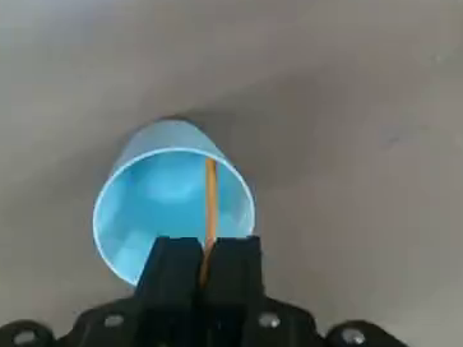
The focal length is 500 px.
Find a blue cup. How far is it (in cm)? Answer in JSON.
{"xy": [152, 194], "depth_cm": 30.9}
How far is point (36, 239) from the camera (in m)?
0.31
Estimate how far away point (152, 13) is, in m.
0.28
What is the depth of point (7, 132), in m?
0.29
